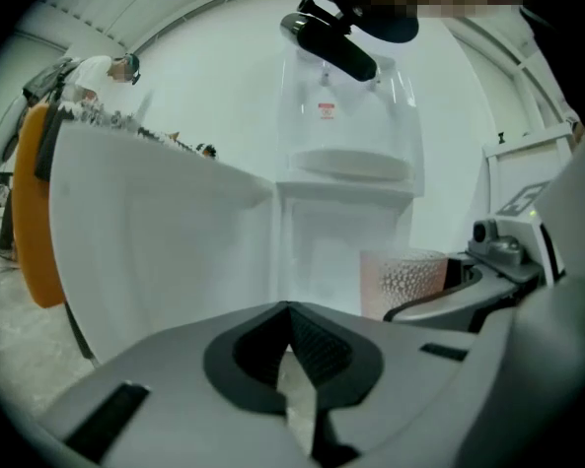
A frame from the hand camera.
The surface at (253,197) or the surface at (199,231): which one is farther away from the camera? Use a full sentence. -> Of the surface at (253,197) and the surface at (199,231), the one farther from the camera is the surface at (253,197).
whether the surface at (344,195) is farther from the viewer than the surface at (214,220) -> yes
When you look at this photo, can you tell me which of the two, the surface at (261,186) or the surface at (294,211), is positioned farther away from the camera that took it? Use a full sentence. -> Between the surface at (261,186) and the surface at (294,211), the one lying at greater depth is the surface at (294,211).
The surface at (261,186) to the surface at (344,195), how far? Use a full sentence. -> The segment joining the surface at (261,186) and the surface at (344,195) has a length of 163 mm.
At what distance from the camera does the surface at (346,146) appear? Use a full sentence. -> From the lens, the surface at (346,146) is about 256 mm away.
